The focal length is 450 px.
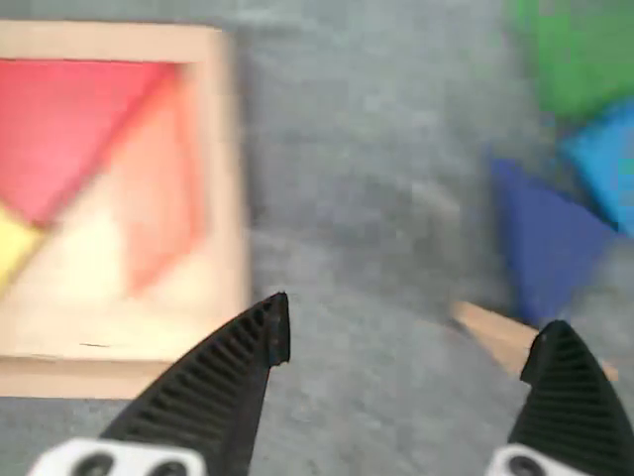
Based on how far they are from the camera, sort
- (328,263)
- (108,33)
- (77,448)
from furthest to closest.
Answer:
(328,263), (108,33), (77,448)

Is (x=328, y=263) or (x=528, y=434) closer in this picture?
(x=528, y=434)

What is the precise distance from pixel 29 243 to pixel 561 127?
0.172m

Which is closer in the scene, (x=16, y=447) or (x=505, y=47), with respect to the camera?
(x=505, y=47)

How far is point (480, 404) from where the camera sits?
6.82 inches

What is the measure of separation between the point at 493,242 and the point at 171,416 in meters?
0.117

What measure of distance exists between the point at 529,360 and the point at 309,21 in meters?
0.111

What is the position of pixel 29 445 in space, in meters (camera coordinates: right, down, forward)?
(-0.116, 0.081, 0.173)

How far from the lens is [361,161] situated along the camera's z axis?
0.477 feet

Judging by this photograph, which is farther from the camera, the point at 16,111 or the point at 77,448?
the point at 16,111

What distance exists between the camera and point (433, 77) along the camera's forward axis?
0.457ft

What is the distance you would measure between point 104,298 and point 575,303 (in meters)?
0.166

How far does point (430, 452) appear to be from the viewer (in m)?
0.179

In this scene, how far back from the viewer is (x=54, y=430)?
17.1 cm

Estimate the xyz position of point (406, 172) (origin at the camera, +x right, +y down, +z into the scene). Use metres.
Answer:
(0.026, -0.022, 0.147)

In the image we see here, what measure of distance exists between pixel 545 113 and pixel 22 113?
0.159 metres

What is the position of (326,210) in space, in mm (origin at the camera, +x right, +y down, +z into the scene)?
(0, -9, 150)

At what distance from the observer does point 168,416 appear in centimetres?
8.1

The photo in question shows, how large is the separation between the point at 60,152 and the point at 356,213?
92 mm

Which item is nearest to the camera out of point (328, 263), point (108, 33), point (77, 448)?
point (77, 448)

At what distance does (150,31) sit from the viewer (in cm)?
12.8

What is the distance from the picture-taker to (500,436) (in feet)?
0.583

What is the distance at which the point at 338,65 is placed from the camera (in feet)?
0.451
